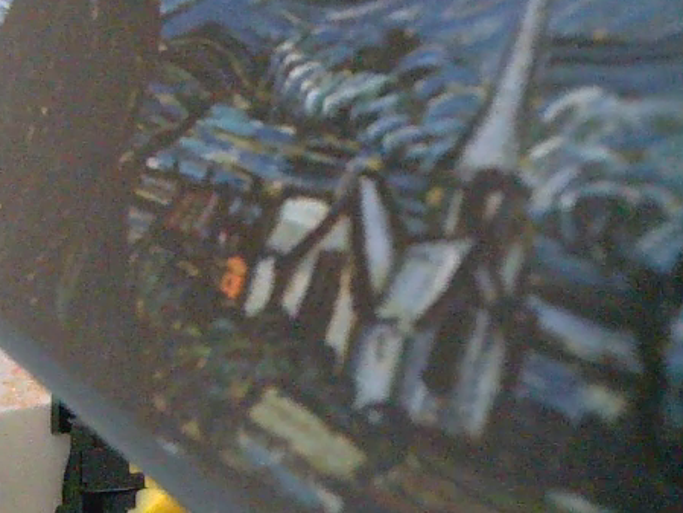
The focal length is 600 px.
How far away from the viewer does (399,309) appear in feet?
0.17

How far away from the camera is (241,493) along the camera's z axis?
57 millimetres

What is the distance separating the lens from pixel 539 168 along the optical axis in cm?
5.0

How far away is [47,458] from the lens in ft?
0.53

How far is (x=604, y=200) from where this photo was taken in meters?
0.05

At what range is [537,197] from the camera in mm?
49

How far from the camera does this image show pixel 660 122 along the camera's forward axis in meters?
0.05

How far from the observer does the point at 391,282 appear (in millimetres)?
54
